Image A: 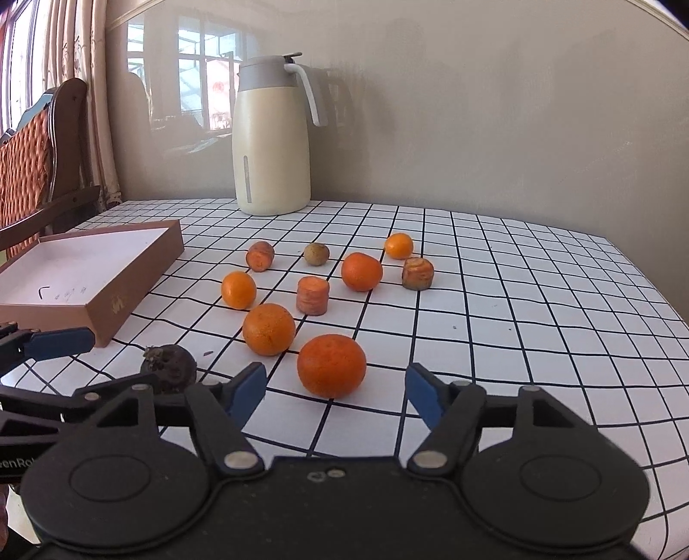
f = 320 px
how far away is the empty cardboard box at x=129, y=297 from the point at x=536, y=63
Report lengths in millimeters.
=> They're about 696 mm apart.
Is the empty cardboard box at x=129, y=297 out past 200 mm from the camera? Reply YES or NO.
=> YES.
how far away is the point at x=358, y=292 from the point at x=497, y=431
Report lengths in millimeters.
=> Estimated: 189 mm.
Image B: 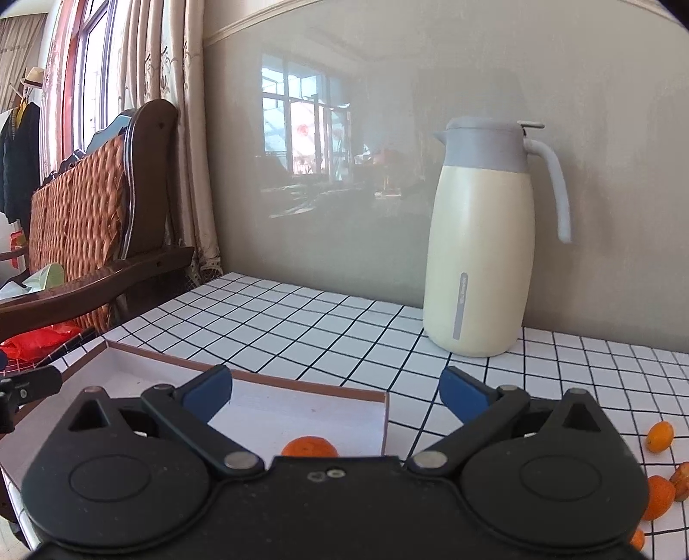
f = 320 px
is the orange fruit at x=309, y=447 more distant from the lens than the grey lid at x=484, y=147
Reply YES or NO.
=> NO.
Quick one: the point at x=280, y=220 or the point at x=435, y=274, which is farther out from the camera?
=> The point at x=280, y=220.
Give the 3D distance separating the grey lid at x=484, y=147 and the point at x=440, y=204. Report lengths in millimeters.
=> 85 mm or so.
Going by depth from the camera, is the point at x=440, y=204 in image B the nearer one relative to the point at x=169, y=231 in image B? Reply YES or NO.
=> YES.
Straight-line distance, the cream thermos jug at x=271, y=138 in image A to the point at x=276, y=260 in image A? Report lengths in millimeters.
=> Somewhere around 218 mm.
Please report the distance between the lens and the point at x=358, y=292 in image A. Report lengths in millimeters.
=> Roughly 311 mm.
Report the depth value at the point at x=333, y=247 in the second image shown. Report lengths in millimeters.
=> 562 mm or so.
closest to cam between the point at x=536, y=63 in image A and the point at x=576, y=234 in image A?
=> The closer one is the point at x=536, y=63 in image A.
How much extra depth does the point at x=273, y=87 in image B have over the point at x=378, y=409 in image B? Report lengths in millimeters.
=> The point at x=273, y=87 in image B sits 257 mm further back.
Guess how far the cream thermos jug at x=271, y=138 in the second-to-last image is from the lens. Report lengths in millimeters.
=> Maybe 453 mm.
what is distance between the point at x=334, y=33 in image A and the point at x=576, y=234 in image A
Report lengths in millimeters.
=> Looks like 576 mm.
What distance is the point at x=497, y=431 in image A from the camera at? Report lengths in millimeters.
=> 153 mm, roughly.
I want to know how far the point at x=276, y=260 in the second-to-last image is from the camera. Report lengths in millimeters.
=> Looks like 375 mm.
